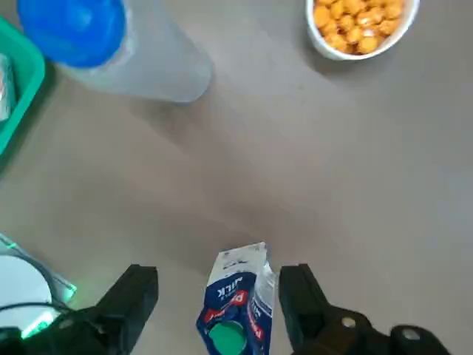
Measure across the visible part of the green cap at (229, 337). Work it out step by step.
Physical size ≈ 3.1 cm
Endpoints: (214, 342), (244, 334)
Size in pixels = sqrt((244 - 214)^2 + (342 - 334)^2) = 31 px
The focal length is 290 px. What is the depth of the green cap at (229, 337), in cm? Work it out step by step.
Distance from the camera = focal length * physical size / size in pixels = 290 * 3.1 / 31 = 29.0 cm
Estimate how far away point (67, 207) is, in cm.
47.3
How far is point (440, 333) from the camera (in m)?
0.457
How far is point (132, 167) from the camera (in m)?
0.446
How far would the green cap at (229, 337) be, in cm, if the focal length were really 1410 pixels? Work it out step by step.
Distance from the camera = focal length * physical size / size in pixels = 1410 * 3.1 / 31 = 141.0 cm
